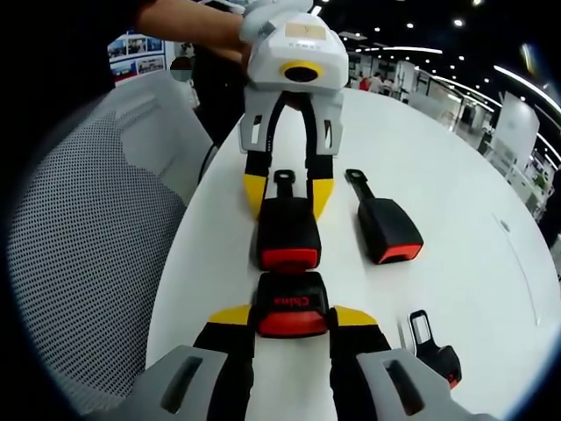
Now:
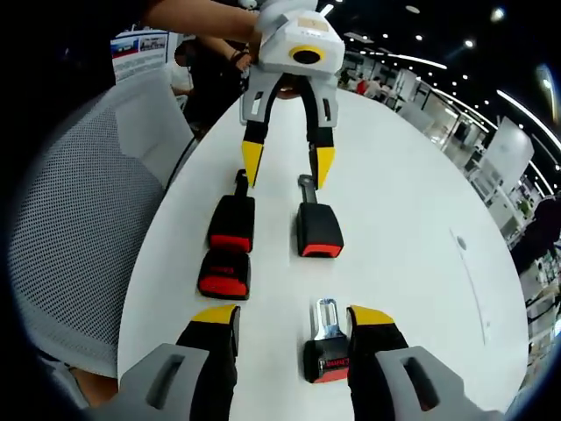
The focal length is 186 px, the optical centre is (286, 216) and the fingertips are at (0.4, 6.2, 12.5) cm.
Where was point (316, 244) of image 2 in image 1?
[395, 246]
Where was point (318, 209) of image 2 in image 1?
[383, 204]
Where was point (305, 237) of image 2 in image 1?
[383, 240]
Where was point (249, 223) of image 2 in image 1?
[307, 230]
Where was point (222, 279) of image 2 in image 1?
[294, 315]
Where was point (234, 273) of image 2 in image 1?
[309, 304]
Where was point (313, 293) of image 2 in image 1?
[400, 305]
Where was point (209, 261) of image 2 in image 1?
[270, 291]
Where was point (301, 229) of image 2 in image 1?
[374, 231]
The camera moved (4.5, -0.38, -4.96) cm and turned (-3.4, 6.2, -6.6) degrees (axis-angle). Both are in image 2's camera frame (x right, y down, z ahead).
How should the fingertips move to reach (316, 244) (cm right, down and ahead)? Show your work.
Same point in image 1: (395, 246)
Lens distortion: too large to triangulate
Depth ≈ 20.2 cm
Right of the camera = (x − centre x) × depth ÷ focal length = (316 − 286) × 20.2 ÷ 186 = 3.3 cm
Down from the camera = (y − centre y) × depth ÷ focal length = (244 − 216) × 20.2 ÷ 186 = 3.0 cm
Offset = (right, down, depth) − fingertips = (3.3, 3.0, 20.2) − (0.4, 6.2, 12.5) = (2.9, -3.2, 7.7) cm
Between the fingers? no
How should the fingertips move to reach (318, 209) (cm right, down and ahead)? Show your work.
Same point in image 1: (383, 204)
Lens distortion: too large to triangulate
Depth ≈ 23.7 cm
Right of the camera = (x − centre x) × depth ÷ focal length = (318 − 286) × 23.7 ÷ 186 = 4.1 cm
Down from the camera = (y − centre y) × depth ÷ focal length = (209 − 216) × 23.7 ÷ 186 = -0.9 cm
Offset = (right, down, depth) − fingertips = (4.1, -0.9, 23.7) − (0.4, 6.2, 12.5) = (3.7, -7.1, 11.2) cm
Between the fingers? no
